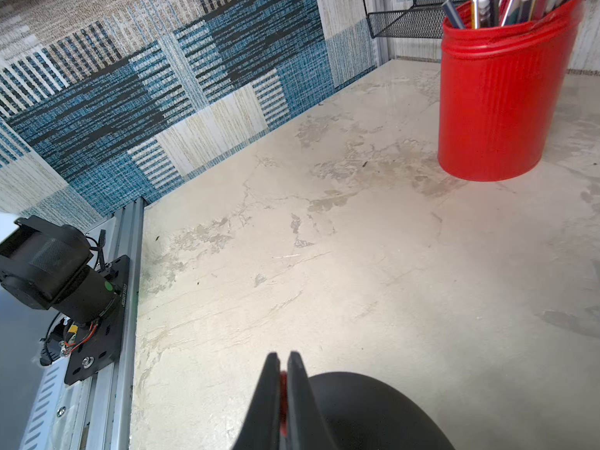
Operator: Does pixel (208, 153) appear deeper in the image than pixel (514, 196)?
Robot: Yes.
Operator: How far away from the viewer does pixel (269, 346) sit, in cm? No need to be exact.
Robot: 27
Operator: how much deeper in the frame is pixel (105, 103) than pixel (165, 412)
Answer in cm. No need to be exact.
Robot: 26
Operator: Please determine how far apart pixel (165, 412) and pixel (178, 277) are. Answer in cm. No need to be exact.
Robot: 17
Operator: Is pixel (313, 95) nearer to the point the photo was taken from than pixel (178, 277)?
Robot: No.
Operator: How long would a straight line from pixel (105, 103) to pixel (514, 196) be, in cm? No need to be exact.
Robot: 70
